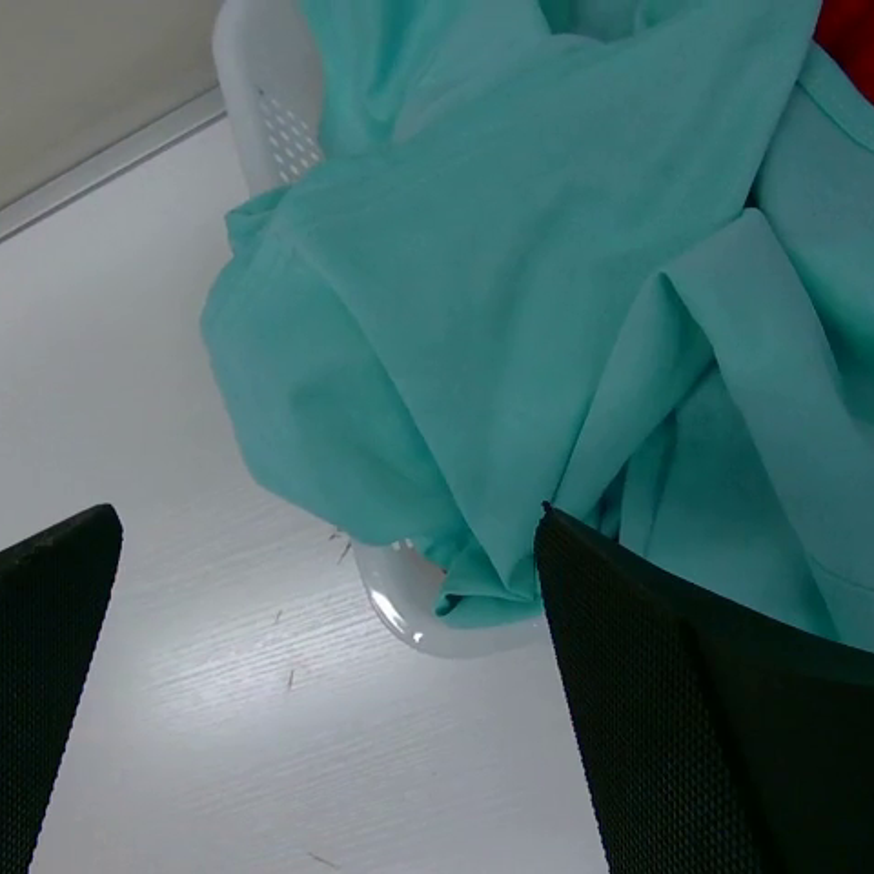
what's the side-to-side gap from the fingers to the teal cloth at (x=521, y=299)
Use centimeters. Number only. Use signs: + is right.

6.3

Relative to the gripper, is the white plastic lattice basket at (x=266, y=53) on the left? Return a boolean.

true

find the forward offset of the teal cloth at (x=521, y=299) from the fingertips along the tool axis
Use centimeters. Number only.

11.3

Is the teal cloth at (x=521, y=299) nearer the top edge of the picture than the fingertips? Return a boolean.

true

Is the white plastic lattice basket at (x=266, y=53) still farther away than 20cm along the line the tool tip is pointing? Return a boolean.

true

